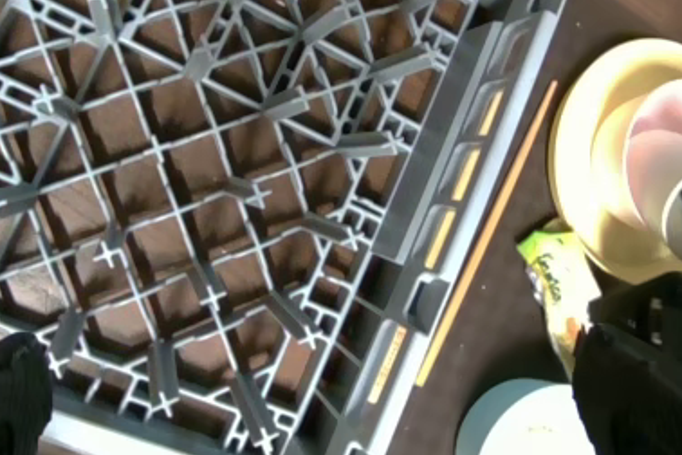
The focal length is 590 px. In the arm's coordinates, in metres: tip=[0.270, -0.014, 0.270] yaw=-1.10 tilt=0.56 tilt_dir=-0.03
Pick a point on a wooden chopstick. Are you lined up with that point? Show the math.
Wooden chopstick: at (543, 107)
Spot straight below the gripper: (173, 220)
Offset right in the picture: about 0.265 m
Offset up in the picture: about 0.078 m
Picture right, in the arm's axes = (cos(yaw), sin(yaw)) = (cos(-1.10), sin(-1.10)) = (0.454, -0.891)
Picture up, in the arm's axes = (-sin(yaw), cos(yaw)) = (0.891, 0.454)
Move = offset right * picture right + offset up * picture up = 0.265 * (0.454, -0.891) + 0.078 * (0.891, 0.454) = (0.190, -0.201) m
Target = tip + move = (0.270, -0.014) + (0.190, -0.201) = (0.460, -0.215) m
Distance to move = sqrt(0.190^2 + (-0.201)^2) = 0.277 m
Lined up (within 0.02 m)? 0.277 >= 0.02, so no
